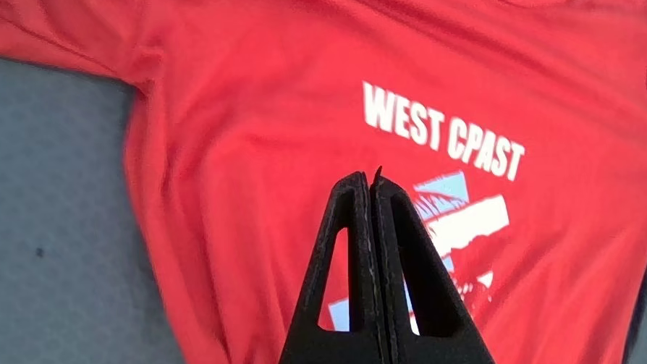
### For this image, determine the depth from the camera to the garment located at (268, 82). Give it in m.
0.230

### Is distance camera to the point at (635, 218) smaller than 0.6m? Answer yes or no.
yes

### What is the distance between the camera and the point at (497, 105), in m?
0.314

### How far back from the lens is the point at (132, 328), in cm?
20.6

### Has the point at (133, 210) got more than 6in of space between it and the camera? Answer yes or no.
yes

